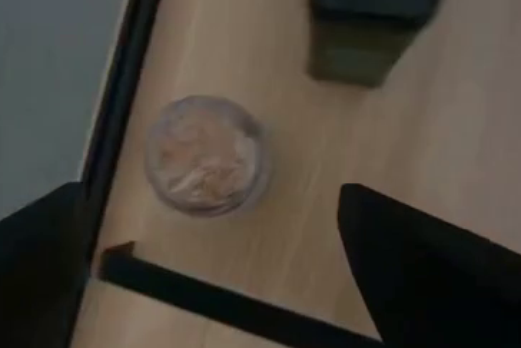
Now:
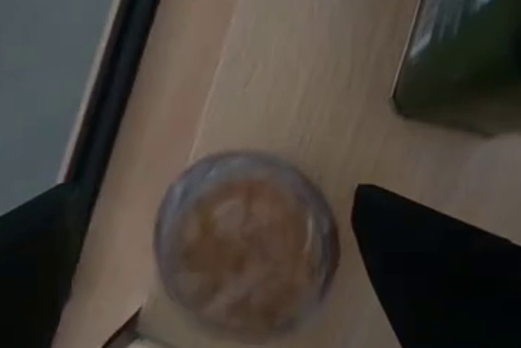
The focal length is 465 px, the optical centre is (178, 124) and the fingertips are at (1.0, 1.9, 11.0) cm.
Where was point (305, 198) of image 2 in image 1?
[241, 121]
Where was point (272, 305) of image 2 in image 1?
[218, 181]
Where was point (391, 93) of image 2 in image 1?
[306, 66]
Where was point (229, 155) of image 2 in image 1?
[190, 99]
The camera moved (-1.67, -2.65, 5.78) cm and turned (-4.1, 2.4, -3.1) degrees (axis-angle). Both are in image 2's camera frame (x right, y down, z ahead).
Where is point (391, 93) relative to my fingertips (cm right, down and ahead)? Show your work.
Match in image 1: (306, 66)
Lens distortion: small
Without the rotation = (306, 66) rotated by (4.1, -2.4, 3.1) degrees = (290, 39)
Shift in x = 290 - 391 = -101 px
Pixels from centre = 290 - 178 = 112 px
Depth = (focal length * move right - pixels from centre * move ahead) / shift = (465 * (-1.67) - 112 * 5.78) / (-101) = (-776.55 - 647.36) / (-101) = -1423.91 / (-101) = 14.1 cm
Right of the camera = (x - centre x) * depth / focal length = (391 - 178) * 14.1 / 465 = 6.5 cm
Down from the camera = (y - centre y) * depth / focal length = (93 - 124) * 14.1 / 465 = -0.9 cm
From the fingertips = (right, down, depth) - fingertips = (6.5, -0.9, 14.1) - (1.0, 1.9, 11.0) = (5.5, -2.8, 3.1) cm
Between the fingers? no
